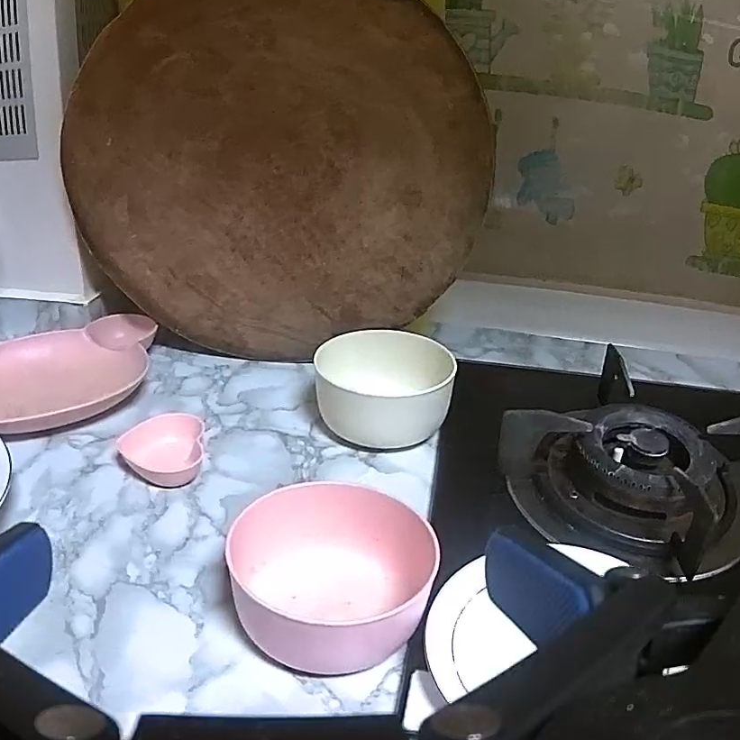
What distance separates the cream bowl at pixel 398,404 from the camera in centimetres? Roughly is fine.
48cm

how far away is the pink bowl at pixel 333,567 from the camera in this shot
I need it in centimetres. Roughly is fine.
40cm

How wide is the cream bowl at pixel 398,404 from the gripper's point of view in centimetres? Roughly is fine.
10cm

